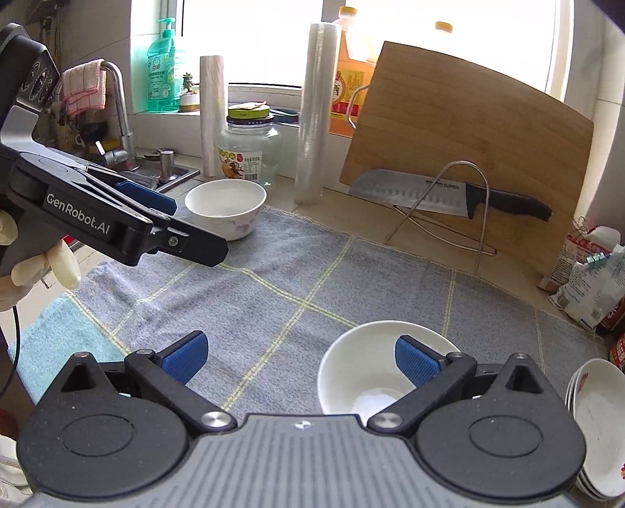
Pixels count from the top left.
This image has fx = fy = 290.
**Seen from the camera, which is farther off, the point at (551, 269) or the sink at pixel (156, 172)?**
the sink at pixel (156, 172)

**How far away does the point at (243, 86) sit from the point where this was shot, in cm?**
~61.7 cm

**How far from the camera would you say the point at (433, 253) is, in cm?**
~40.5 cm

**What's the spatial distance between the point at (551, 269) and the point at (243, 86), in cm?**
~75.1 cm

